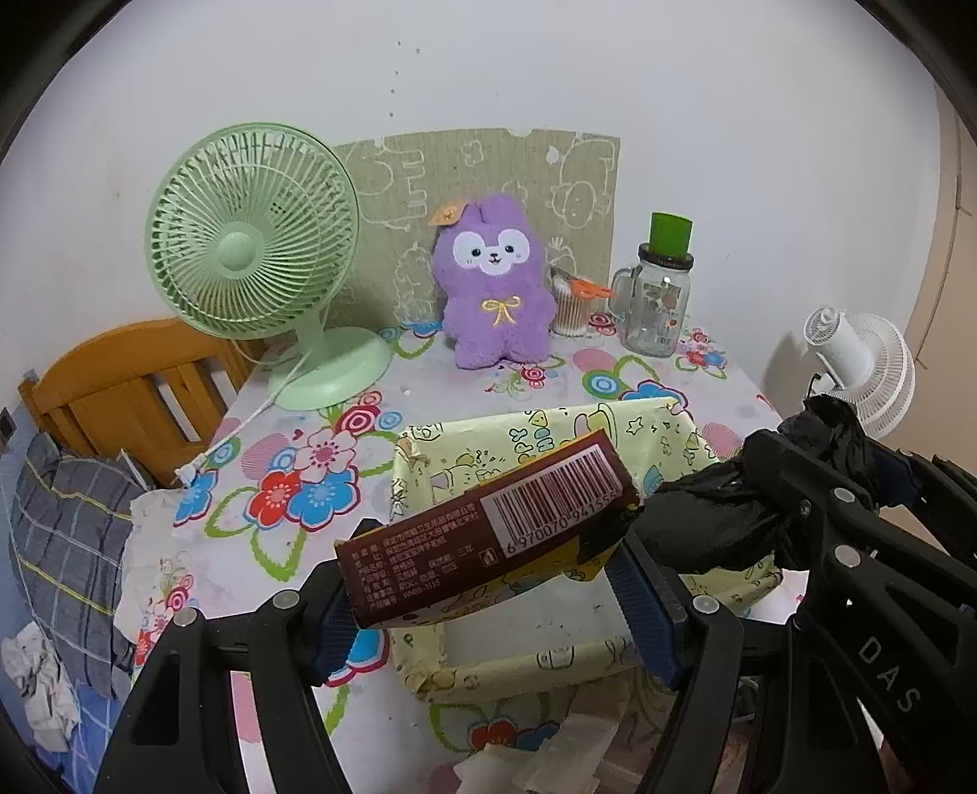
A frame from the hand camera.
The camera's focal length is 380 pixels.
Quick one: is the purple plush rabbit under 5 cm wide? no
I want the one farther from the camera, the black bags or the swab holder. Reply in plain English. Farther: the swab holder
